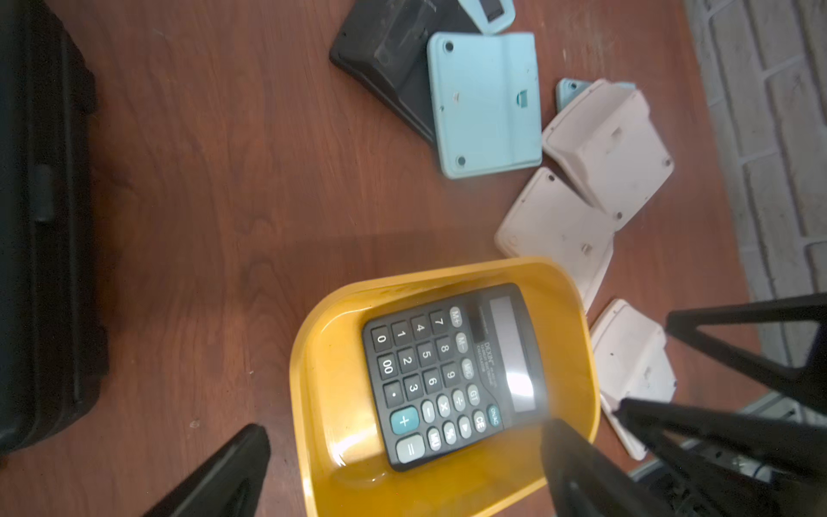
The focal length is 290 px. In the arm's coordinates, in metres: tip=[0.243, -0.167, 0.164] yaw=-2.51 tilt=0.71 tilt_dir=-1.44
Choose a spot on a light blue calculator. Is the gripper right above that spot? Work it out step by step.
Light blue calculator: at (480, 69)
Spot straight below the gripper: (336, 359)
Gap right in the image ~ 0.118 m
Gap up in the image ~ 0.247 m
Image right, in the arm's axes = (cos(yaw), sin(yaw)) = (cos(-2.51), sin(-2.51)) = (-0.807, -0.590)
Image up, in the arm's axes = (-sin(yaw), cos(yaw)) = (0.590, -0.807)
Move = gap right * image right + gap up * image up = 0.118 * (-0.807, -0.590) + 0.247 * (0.590, -0.807) = (0.051, -0.269) m
New position = tip + move = (0.243, -0.167) + (0.051, -0.269) = (0.294, -0.436) m
Length of the move = sqrt(0.051**2 + (-0.269)**2) = 0.274 m
Lined up (within 0.02 m)? 0.274 >= 0.02, so no
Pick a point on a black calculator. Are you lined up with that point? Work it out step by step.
Black calculator: at (452, 352)
Spot straight below the gripper: (336, 359)
Gap right in the image ~ 0.093 m
Gap up in the image ~ 0.003 m
Image right, in the arm's axes = (cos(yaw), sin(yaw)) = (cos(-2.51), sin(-2.51)) = (-0.807, -0.590)
Image up, in the arm's axes = (-sin(yaw), cos(yaw)) = (0.590, -0.807)
Move = gap right * image right + gap up * image up = 0.093 * (-0.807, -0.590) + 0.003 * (0.590, -0.807) = (-0.073, -0.057) m
New position = tip + move = (0.243, -0.167) + (-0.073, -0.057) = (0.170, -0.224) m
Length of the move = sqrt((-0.073)**2 + (-0.057)**2) = 0.093 m
Lined up (within 0.02 m)? 0.093 >= 0.02, so no
